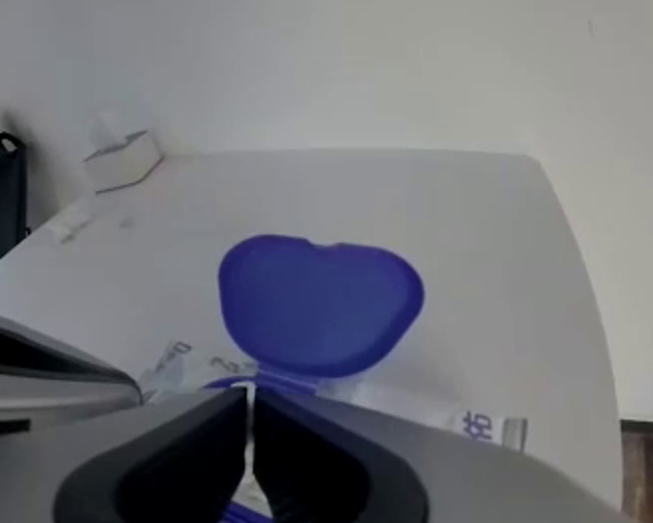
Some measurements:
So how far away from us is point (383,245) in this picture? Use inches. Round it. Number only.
11
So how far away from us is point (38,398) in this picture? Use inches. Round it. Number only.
3
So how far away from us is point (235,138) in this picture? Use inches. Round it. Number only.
19
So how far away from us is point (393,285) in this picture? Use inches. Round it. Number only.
6
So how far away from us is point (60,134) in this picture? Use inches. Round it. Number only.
24
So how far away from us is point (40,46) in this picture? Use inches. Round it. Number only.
16
